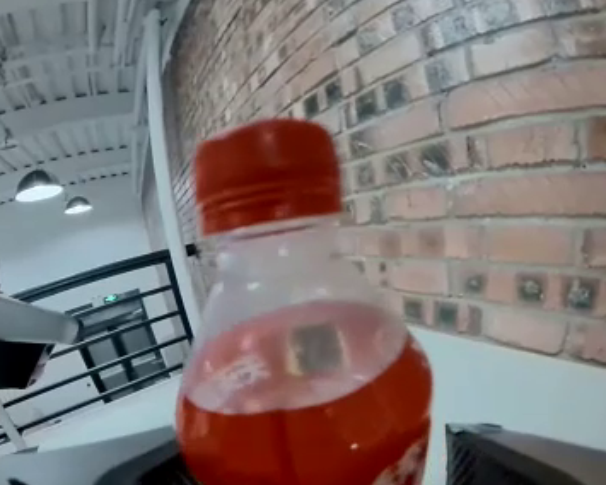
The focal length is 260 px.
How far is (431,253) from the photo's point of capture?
385mm

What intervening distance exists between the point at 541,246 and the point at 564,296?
0.071 m

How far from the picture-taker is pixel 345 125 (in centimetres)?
49.5

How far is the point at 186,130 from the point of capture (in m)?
1.506

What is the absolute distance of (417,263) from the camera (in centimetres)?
40.7

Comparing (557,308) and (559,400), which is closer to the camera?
(559,400)

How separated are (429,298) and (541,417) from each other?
25.0 cm

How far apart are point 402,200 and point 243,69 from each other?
73.0 centimetres

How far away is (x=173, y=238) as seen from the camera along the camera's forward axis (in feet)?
5.149

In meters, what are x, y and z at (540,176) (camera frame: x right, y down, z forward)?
(0.283, -0.095, 0.245)

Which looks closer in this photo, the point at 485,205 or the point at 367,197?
the point at 485,205

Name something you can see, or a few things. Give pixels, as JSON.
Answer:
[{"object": "bottle", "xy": [301, 429]}]

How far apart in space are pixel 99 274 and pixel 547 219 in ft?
6.625

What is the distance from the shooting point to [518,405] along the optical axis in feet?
0.618

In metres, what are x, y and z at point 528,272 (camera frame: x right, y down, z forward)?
(0.293, 0.026, 0.265)

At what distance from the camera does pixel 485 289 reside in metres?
0.315

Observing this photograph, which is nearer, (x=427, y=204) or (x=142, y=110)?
(x=427, y=204)

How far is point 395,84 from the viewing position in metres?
0.393
